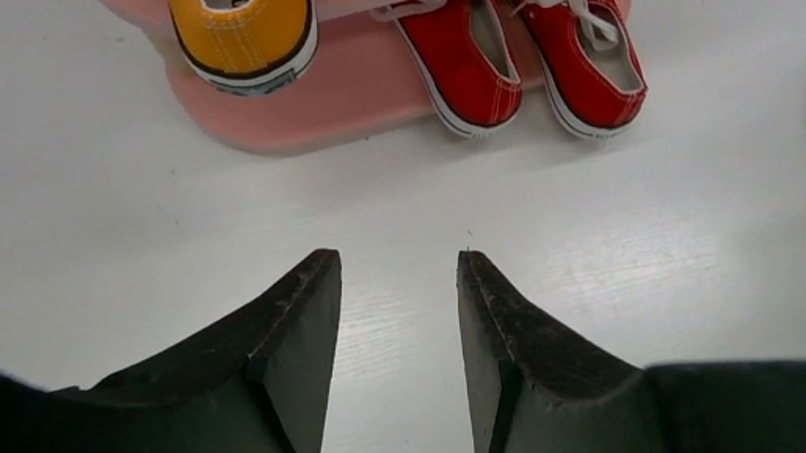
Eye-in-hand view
Imagine arms parked at each side of the frame. Which arm, right or left, would need to stretch more to reach the shoe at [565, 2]? Answer: left
If this photo were cropped to just its right half, would most of the shoe survive the crop? Answer: yes
